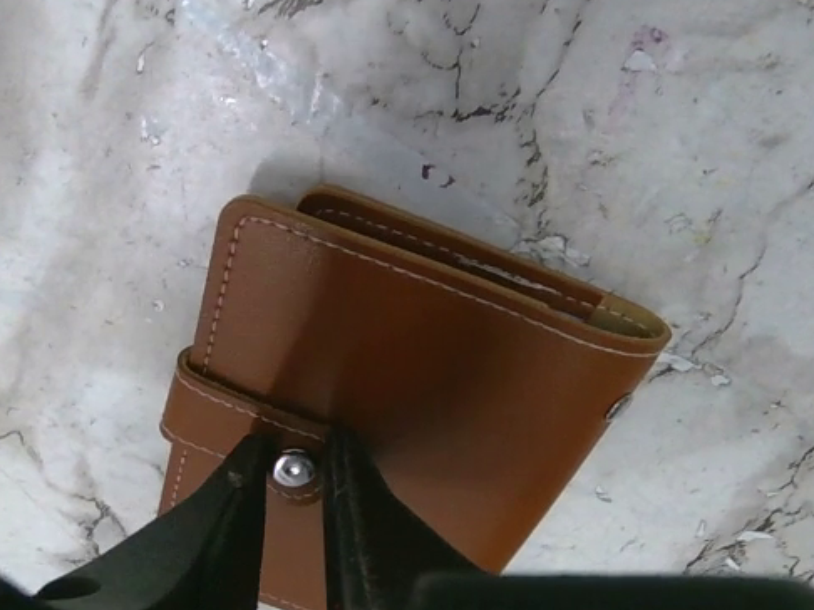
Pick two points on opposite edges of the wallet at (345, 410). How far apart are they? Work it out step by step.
Real size ≈ 7.9 cm
Endpoints: (186, 350), (559, 493)
Apparent size = √((559 − 186)² + (493 − 350)²) = 399 px
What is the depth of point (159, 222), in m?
0.139
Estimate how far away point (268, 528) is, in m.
0.160
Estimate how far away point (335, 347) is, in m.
0.135
